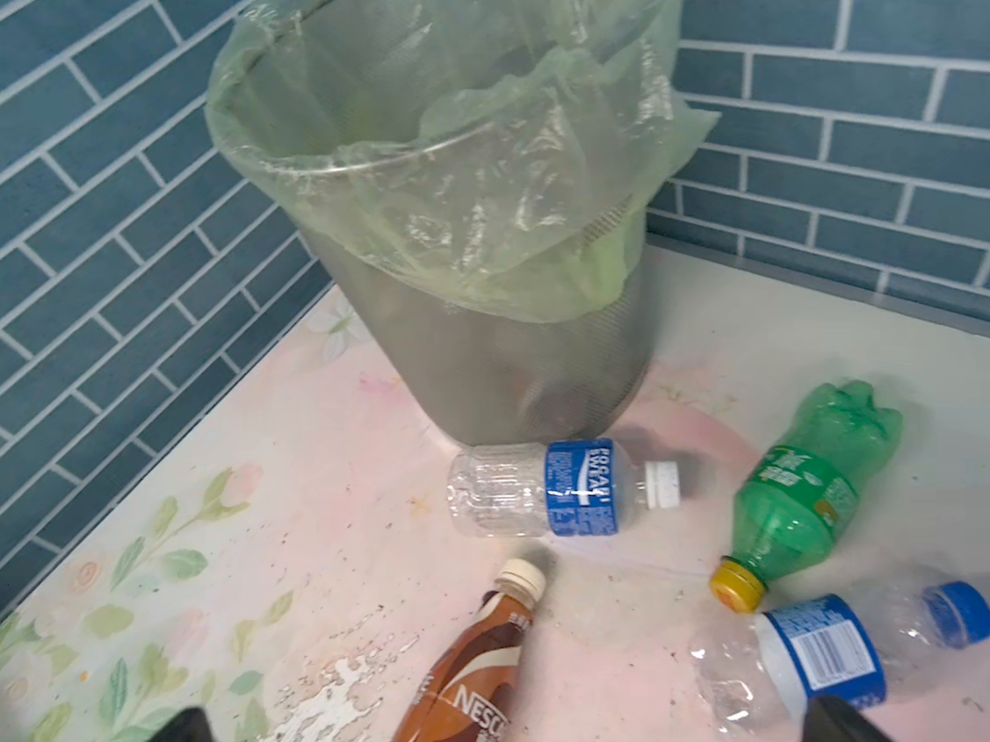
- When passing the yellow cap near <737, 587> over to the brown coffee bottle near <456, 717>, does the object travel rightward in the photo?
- No
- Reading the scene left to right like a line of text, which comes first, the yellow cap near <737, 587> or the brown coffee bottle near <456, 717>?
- The brown coffee bottle
